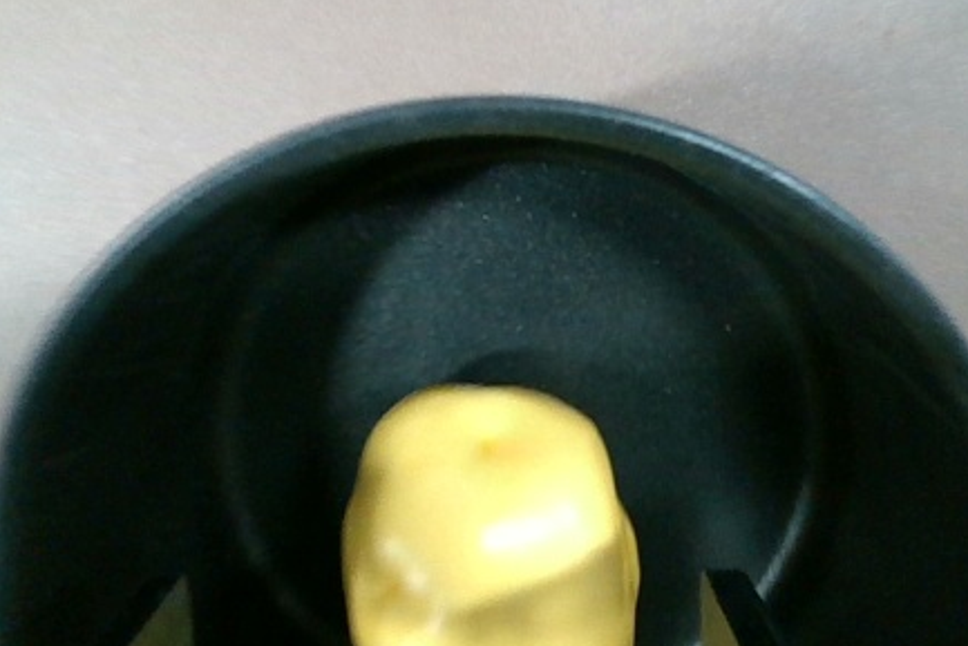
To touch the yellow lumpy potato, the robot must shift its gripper 0.008 meters right, 0.008 meters down and 0.005 meters forward.
